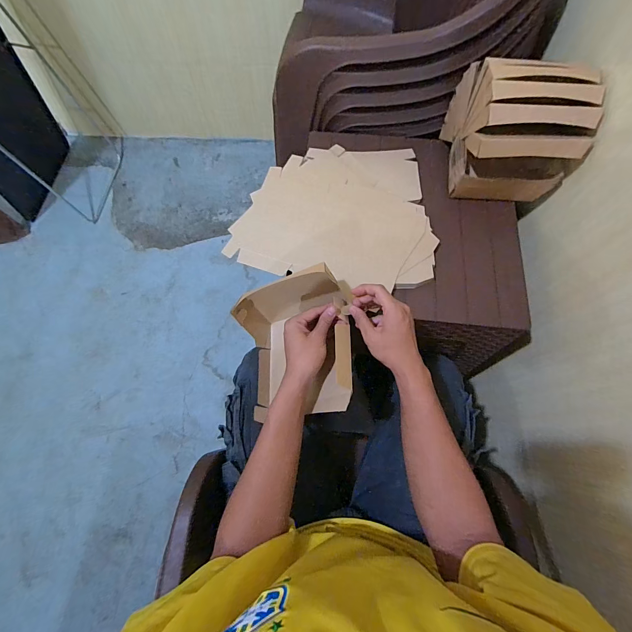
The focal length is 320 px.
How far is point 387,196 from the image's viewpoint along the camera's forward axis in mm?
658

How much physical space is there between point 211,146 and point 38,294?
101.1 cm

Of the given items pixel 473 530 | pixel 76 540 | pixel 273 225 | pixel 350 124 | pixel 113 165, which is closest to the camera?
pixel 473 530

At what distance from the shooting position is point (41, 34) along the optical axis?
1.195m

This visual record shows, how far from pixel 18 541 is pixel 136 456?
47.3 centimetres

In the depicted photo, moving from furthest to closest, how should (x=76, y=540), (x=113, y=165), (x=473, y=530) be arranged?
(x=113, y=165), (x=76, y=540), (x=473, y=530)

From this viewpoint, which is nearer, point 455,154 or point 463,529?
point 463,529

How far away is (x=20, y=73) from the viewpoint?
1.236 metres

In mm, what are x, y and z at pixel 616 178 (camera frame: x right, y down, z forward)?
(469, -215, 502)

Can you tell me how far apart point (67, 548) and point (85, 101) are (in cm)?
174.8

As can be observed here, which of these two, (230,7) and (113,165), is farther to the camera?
(113,165)

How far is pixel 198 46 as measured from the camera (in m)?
1.237

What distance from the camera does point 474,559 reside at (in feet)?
1.151

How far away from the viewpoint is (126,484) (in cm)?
106.6

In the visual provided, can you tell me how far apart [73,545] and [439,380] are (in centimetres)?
126.5

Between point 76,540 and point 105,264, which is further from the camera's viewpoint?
point 105,264

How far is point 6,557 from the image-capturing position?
1068 mm

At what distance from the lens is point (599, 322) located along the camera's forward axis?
50.7 centimetres

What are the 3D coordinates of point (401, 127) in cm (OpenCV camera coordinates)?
(20.1, -44.4, 75.7)

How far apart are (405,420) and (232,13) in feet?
4.754

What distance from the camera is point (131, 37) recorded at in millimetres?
1235

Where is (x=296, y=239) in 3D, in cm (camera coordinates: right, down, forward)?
(-3.7, -14.9, 62.9)

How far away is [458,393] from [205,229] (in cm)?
122.0
